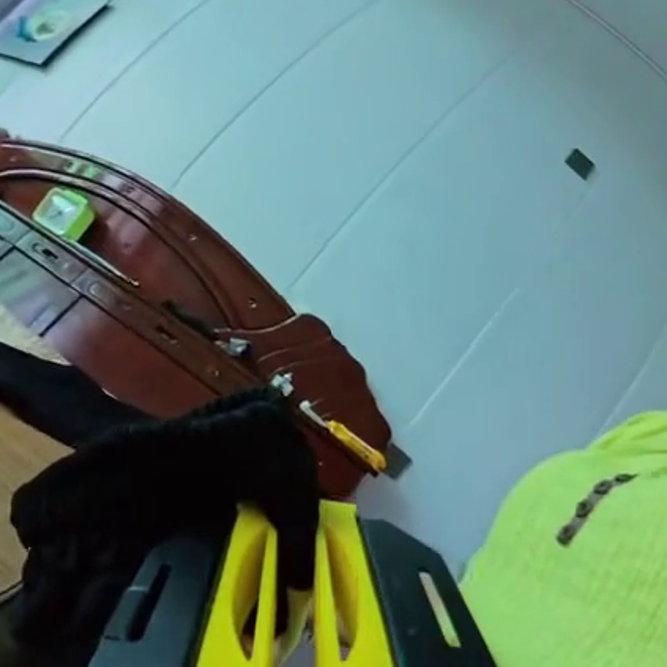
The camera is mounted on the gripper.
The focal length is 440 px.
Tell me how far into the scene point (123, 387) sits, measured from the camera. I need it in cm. It's roughly 128.5 cm from the lens.
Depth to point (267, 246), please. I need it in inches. 69.2 in from the camera.
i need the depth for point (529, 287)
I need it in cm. Depth: 180.0 cm.
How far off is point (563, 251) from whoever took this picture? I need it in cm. It's about 183.7 cm away.
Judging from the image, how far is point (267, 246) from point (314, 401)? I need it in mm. Close to 640 mm.
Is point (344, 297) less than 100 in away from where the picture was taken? Yes
